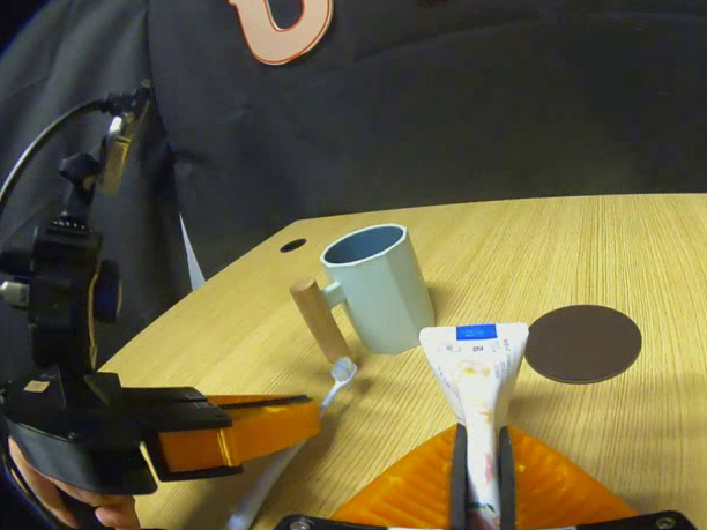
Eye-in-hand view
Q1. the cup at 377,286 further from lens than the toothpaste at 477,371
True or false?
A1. true

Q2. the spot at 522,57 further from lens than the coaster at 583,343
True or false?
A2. true

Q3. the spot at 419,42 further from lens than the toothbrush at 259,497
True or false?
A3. true

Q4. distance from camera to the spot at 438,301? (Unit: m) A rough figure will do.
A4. approximately 0.34 m

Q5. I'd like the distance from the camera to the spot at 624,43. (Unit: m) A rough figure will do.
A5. approximately 0.27 m

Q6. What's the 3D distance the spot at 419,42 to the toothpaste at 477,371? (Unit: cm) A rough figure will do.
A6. approximately 51 cm

